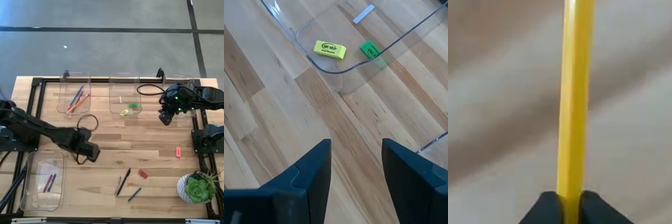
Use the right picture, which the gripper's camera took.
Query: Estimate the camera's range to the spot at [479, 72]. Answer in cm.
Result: 17.1 cm
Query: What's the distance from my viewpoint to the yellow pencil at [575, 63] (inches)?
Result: 3.7 in
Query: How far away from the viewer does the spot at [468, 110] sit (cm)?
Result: 17.1 cm
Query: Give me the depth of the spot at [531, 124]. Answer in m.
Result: 0.175 m
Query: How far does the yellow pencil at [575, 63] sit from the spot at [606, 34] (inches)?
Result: 3.5 in
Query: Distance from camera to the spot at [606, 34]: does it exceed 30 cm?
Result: No
